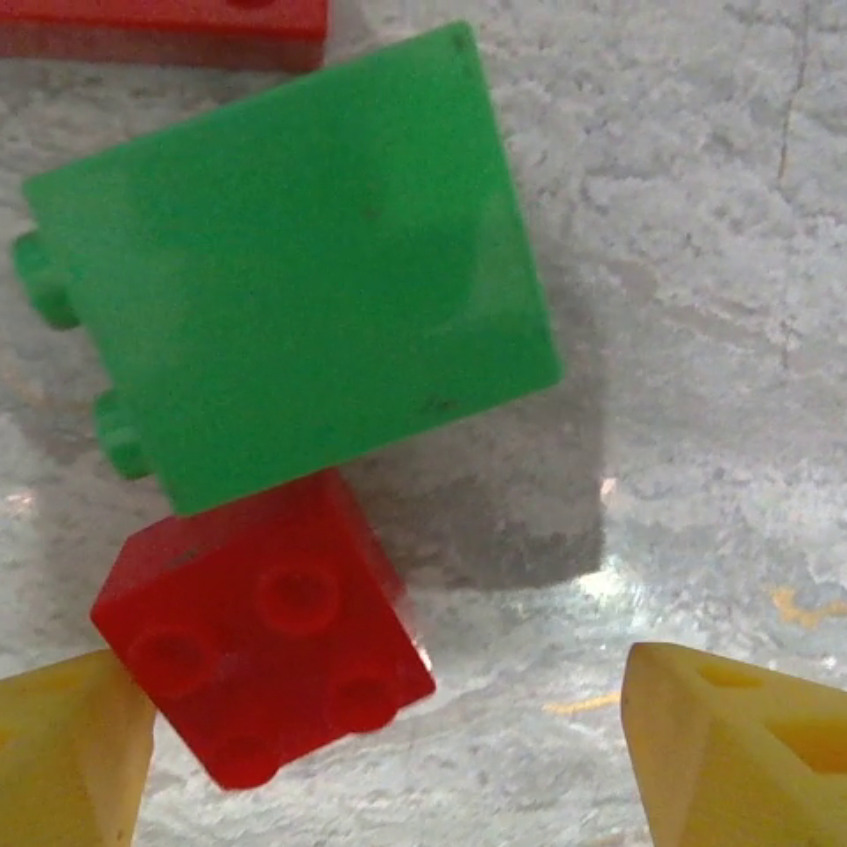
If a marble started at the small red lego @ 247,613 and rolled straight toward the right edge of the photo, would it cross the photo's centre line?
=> yes
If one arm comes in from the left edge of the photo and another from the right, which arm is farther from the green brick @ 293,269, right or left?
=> right
